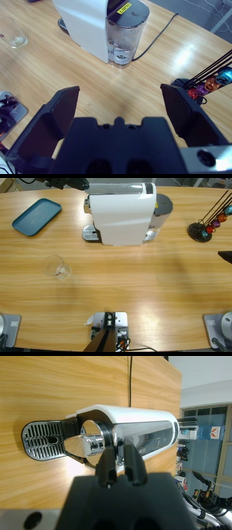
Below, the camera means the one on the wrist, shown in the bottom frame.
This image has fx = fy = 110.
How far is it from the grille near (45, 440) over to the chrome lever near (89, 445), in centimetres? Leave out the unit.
16.1
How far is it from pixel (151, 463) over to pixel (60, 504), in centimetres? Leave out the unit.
50.4
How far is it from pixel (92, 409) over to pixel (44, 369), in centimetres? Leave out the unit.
19.9
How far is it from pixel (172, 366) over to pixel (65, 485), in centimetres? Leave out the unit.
88.3
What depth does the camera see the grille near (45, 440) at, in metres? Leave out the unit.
0.234
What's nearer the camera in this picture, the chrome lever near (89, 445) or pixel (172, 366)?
chrome lever near (89, 445)
